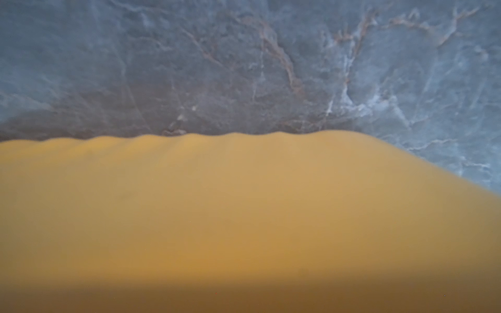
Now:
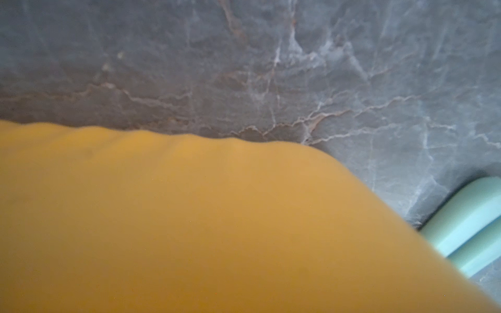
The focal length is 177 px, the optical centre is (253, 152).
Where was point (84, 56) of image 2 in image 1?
[164, 109]
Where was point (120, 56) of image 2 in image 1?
[194, 109]
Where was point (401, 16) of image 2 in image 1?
[443, 75]
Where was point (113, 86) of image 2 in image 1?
[184, 132]
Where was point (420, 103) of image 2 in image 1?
[457, 145]
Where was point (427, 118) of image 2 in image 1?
[463, 158]
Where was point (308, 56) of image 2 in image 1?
[357, 107]
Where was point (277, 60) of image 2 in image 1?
[329, 111]
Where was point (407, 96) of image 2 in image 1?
[444, 139]
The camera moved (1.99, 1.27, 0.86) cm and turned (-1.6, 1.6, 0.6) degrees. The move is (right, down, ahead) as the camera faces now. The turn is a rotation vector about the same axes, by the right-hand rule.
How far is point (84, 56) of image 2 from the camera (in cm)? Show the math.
Match in image 1: (164, 109)
Lens distortion: small, but non-square pixels can throw off triangulation
Estimated depth ≈ 5.9 cm
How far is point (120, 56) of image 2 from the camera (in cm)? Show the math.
Match in image 1: (194, 109)
Lens distortion: small, but non-square pixels can throw off triangulation
Estimated depth ≈ 6.0 cm
